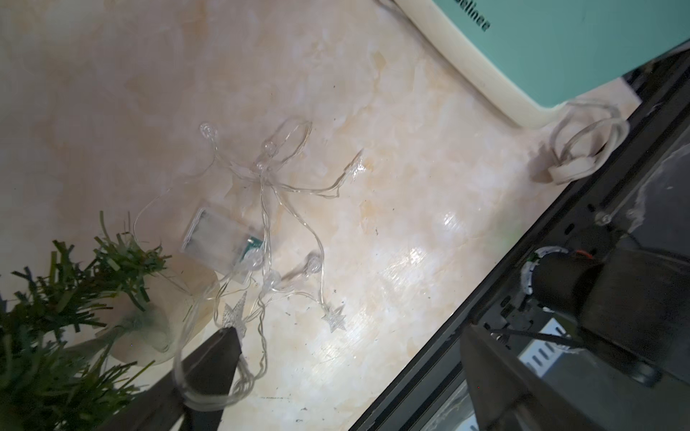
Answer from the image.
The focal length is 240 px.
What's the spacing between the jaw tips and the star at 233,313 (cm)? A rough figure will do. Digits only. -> 23
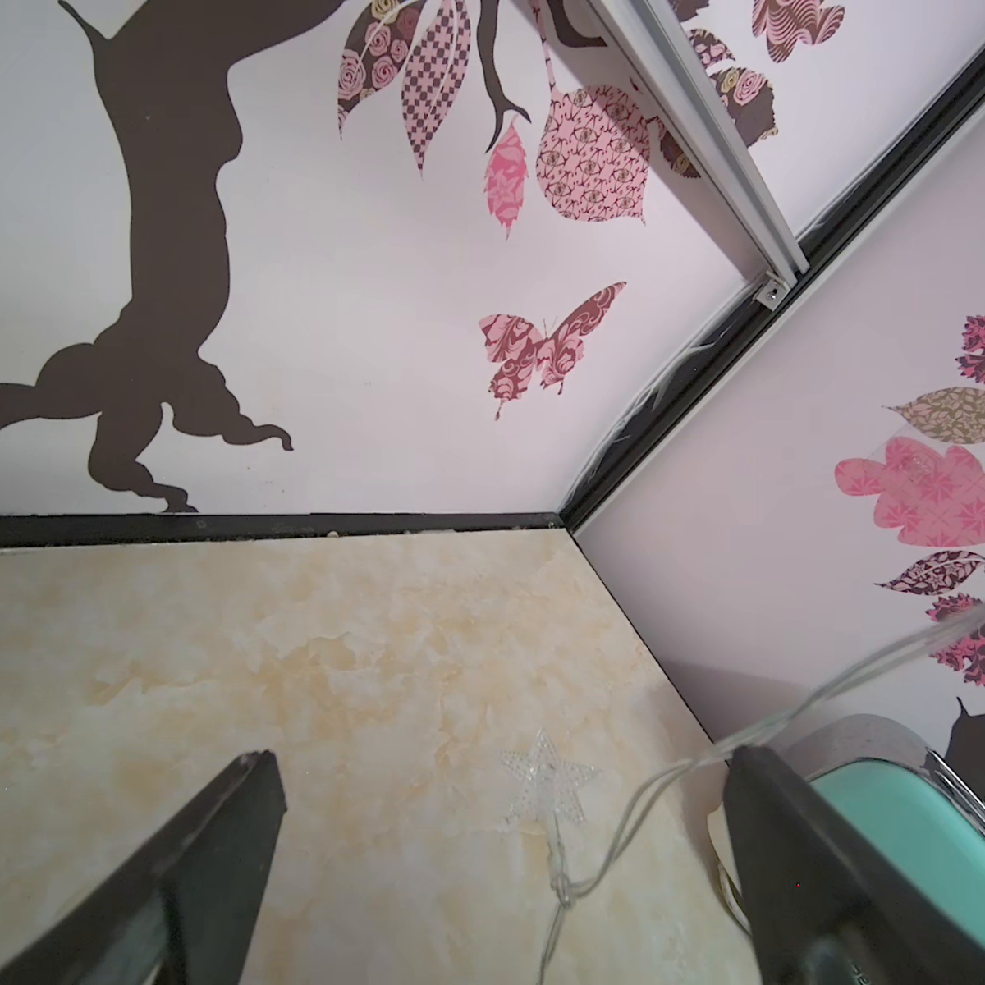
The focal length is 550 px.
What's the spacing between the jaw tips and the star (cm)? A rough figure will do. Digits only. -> 42
